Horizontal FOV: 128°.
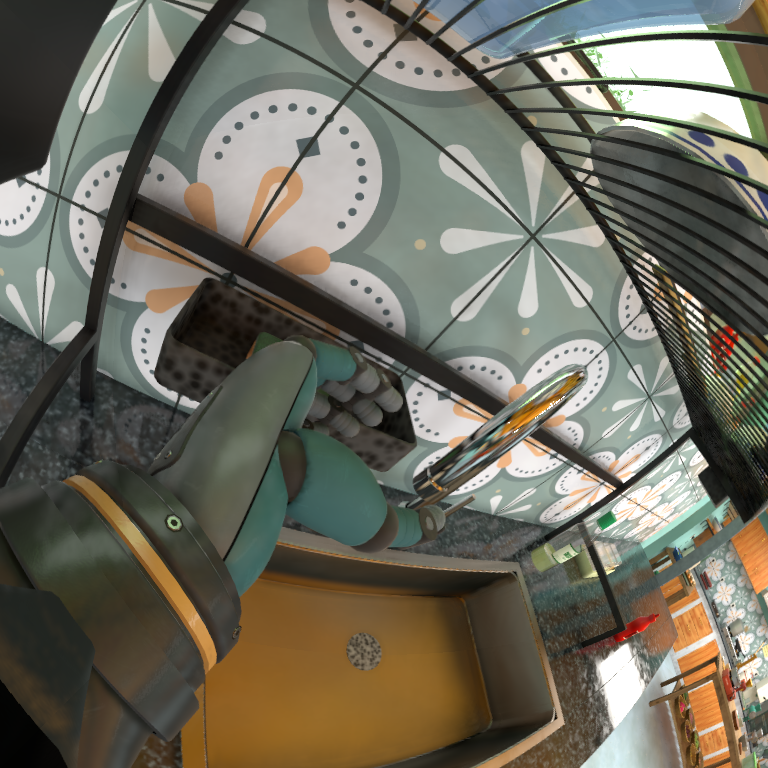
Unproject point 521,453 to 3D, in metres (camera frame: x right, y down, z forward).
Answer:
(0.269, 0.136, 0.629)

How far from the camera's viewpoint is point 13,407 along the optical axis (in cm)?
25.2

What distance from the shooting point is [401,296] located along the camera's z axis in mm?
383

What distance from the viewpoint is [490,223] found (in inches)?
13.15

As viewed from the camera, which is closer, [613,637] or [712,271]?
[712,271]

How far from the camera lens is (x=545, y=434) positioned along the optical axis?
531 mm

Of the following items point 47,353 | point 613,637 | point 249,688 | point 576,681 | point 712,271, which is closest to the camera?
point 712,271

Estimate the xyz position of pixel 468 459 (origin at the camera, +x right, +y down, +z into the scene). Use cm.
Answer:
(6.1, 5.5, 24.1)

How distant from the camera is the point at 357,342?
418 millimetres

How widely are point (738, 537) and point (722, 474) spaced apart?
5524 millimetres

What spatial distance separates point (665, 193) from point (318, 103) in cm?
31.6

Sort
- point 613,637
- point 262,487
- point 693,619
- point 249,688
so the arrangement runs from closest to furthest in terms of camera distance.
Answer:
point 262,487 → point 249,688 → point 613,637 → point 693,619

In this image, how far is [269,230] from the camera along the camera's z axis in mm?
313

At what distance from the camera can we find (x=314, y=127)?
9.90 inches

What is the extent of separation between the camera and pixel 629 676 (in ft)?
2.017

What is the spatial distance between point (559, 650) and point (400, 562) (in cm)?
50.8

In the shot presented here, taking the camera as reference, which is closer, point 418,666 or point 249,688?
point 249,688

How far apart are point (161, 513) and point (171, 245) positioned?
1.157ft

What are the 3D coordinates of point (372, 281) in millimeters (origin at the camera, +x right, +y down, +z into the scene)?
(-13, -112, 367)

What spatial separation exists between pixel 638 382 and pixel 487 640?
670 mm

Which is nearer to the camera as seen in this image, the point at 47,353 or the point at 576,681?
the point at 47,353

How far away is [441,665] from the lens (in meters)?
0.569

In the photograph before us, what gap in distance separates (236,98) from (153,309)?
0.256 m
